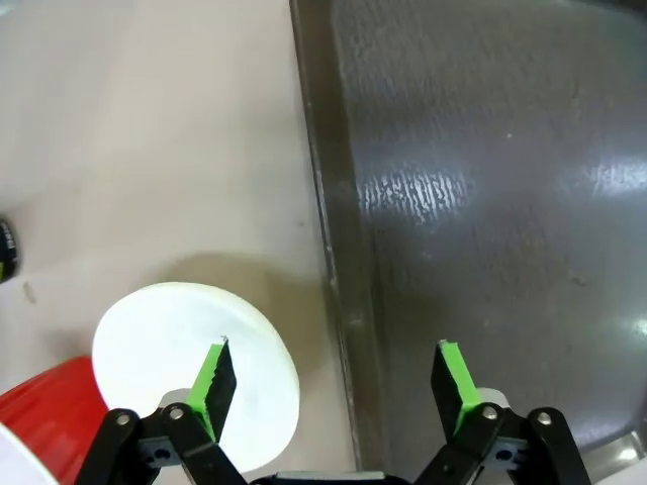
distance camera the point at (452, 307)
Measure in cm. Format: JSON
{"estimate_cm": 19.6}

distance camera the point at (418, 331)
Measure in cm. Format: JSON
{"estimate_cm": 20.0}

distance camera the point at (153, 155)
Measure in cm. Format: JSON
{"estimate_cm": 18.8}

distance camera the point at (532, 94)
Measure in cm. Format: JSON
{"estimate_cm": 16.6}

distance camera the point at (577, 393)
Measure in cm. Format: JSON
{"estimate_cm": 20.8}

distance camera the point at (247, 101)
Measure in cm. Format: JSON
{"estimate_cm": 18.0}

